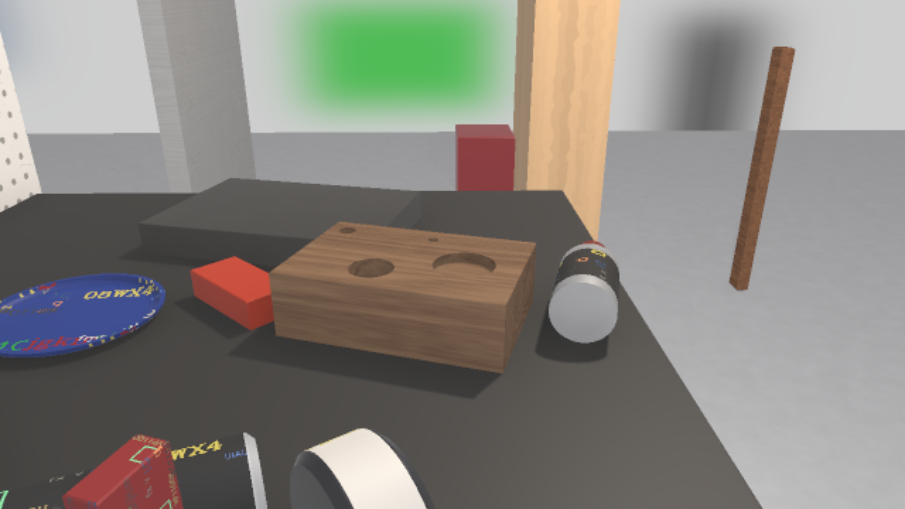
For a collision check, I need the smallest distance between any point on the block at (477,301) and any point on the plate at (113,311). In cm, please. about 10.4 cm
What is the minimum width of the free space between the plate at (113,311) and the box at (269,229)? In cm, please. about 6.7 cm
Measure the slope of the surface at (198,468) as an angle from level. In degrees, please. about 17°
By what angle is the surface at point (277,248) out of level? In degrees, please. about 90°
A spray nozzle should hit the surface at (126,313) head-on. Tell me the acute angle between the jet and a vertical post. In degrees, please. about 0°
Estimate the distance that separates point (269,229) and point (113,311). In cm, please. about 15.8 cm
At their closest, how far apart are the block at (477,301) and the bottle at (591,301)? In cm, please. about 2.0 cm
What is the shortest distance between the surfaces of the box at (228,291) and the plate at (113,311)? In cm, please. about 2.3 cm
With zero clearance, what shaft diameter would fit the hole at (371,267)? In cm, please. about 3.6 cm
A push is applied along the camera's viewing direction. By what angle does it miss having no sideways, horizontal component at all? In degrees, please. about 67°
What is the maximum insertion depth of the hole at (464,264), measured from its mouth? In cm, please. about 0.8 cm
